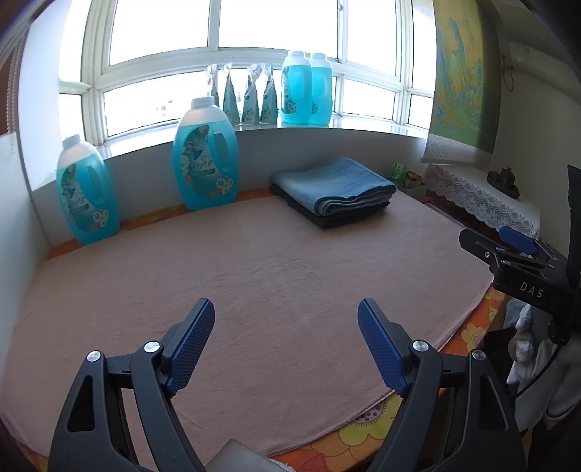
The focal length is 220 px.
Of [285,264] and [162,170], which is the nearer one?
[285,264]

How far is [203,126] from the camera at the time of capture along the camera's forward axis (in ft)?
1.39

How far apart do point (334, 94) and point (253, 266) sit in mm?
1495

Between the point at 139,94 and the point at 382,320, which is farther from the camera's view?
the point at 139,94

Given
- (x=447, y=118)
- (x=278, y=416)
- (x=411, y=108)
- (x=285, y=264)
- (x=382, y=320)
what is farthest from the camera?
(x=411, y=108)

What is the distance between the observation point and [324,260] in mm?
385

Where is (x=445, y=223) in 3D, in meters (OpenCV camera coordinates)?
(0.454, -0.045, 0.523)

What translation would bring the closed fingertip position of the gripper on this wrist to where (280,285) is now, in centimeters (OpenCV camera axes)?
(-1.0, 3.6, 20.3)

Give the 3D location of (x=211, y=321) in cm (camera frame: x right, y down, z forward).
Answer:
(-4.1, 4.5, 11.0)

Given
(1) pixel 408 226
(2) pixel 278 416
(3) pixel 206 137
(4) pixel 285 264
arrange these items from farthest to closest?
(1) pixel 408 226
(3) pixel 206 137
(4) pixel 285 264
(2) pixel 278 416

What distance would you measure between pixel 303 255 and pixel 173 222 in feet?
1.03

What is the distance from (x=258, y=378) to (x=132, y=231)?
1.475 feet

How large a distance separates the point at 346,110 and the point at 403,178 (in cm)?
97.2

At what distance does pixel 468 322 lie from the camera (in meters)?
0.26

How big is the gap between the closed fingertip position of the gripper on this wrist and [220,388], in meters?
0.16

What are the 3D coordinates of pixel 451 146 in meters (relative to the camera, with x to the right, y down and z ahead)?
(0.900, -0.512, 0.900)

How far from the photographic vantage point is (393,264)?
380 mm

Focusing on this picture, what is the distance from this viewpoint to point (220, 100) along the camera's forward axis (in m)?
0.59

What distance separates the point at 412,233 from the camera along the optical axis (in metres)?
0.47

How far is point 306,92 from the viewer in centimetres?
61.2

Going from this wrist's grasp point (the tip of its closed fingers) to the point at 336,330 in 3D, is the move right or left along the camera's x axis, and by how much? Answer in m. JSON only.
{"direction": "right", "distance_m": 0.064}

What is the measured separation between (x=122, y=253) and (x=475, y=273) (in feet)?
2.50

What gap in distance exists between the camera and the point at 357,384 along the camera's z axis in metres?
0.20

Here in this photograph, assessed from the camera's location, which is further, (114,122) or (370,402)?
(114,122)

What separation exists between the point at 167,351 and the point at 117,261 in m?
0.42

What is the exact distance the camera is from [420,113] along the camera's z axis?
145.4cm

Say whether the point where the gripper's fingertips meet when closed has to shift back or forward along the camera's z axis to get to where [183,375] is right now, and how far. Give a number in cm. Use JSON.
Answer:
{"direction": "back", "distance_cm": 6.2}
